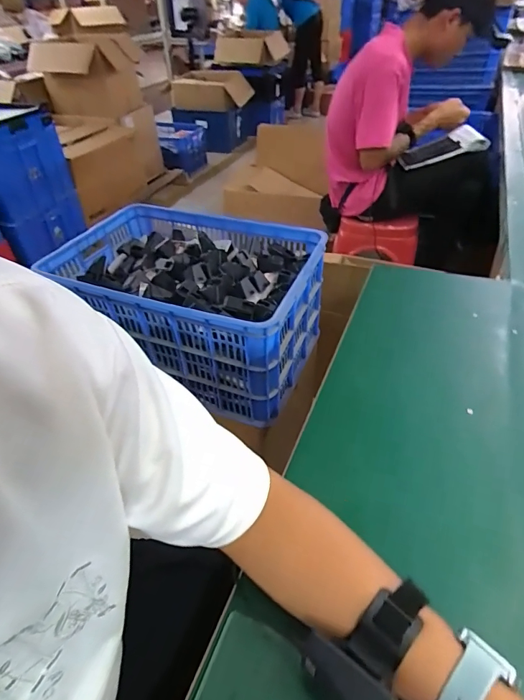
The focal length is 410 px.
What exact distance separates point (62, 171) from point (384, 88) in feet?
5.731

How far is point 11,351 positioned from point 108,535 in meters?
0.163

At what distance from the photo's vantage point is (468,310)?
26.72 inches

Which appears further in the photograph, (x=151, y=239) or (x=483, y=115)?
(x=483, y=115)

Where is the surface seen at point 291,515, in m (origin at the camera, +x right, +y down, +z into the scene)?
(0.027, 0.151, 0.374)

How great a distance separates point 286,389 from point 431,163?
986mm

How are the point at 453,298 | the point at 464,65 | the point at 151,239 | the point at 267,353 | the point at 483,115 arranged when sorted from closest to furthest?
the point at 453,298, the point at 267,353, the point at 151,239, the point at 483,115, the point at 464,65

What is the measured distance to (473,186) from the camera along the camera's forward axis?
1.512m

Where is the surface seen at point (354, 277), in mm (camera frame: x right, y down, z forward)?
(258, -202, 1138)

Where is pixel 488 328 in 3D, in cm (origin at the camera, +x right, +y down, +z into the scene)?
(35.7, -3.3, 64.5)

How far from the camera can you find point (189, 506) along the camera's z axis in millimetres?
315

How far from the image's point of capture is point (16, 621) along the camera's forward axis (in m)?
0.280

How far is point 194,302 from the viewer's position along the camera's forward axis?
86.5 cm

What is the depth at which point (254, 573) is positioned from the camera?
373mm

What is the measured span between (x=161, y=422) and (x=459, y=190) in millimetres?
1648

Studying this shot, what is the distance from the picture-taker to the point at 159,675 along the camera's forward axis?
0.522 metres

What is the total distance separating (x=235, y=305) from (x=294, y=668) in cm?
64.1

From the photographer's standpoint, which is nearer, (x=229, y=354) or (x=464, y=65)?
(x=229, y=354)

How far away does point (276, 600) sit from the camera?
0.355 m

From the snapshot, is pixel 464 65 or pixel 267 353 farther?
pixel 464 65

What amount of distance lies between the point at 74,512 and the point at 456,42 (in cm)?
163.5

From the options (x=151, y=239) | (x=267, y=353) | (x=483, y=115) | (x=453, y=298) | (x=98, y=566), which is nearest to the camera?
(x=98, y=566)

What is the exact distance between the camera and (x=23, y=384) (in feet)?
0.741
